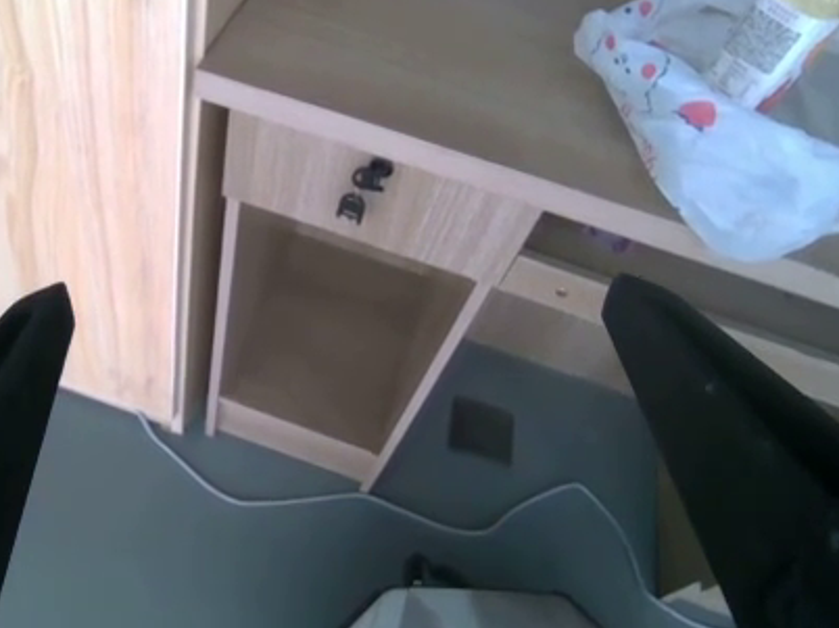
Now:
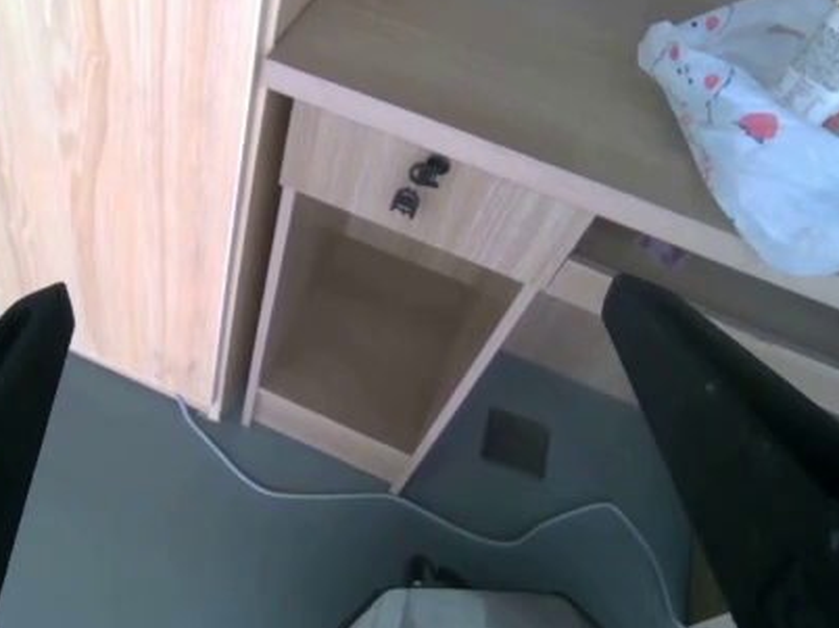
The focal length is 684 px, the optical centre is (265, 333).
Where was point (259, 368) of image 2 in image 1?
[219, 378]
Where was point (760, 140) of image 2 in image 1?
[700, 128]
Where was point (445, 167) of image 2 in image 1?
[389, 171]
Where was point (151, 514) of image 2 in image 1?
[119, 535]
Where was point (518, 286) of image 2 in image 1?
[471, 284]
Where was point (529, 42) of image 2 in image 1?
[465, 36]
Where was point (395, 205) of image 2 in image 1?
[341, 211]
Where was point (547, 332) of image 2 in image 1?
[502, 321]
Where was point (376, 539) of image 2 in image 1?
[350, 540]
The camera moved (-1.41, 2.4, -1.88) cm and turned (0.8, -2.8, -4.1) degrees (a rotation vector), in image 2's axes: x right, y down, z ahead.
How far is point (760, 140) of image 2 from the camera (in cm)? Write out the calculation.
In image 1: (700, 128)
Lens distortion: too large to triangulate
Estimated depth ≈ 50.4 cm
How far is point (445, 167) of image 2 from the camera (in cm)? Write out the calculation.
In image 1: (389, 171)
Lens distortion: small
With the camera's turn undone = (389, 171) rotated by (-0.8, 2.8, 4.1) degrees = (434, 190)
Parallax in y = 190 - 167 = 23 px
Pixels from centre = 190 - 333 = -143 px
Depth = (focal length × move down - pixels from centre × move ahead) / parallax = (684 × 2.4 - (-143) × (-1.88)) / 23 = (1641.6 - 268.84) / 23 = 1372.76 / 23 = 59.7 cm
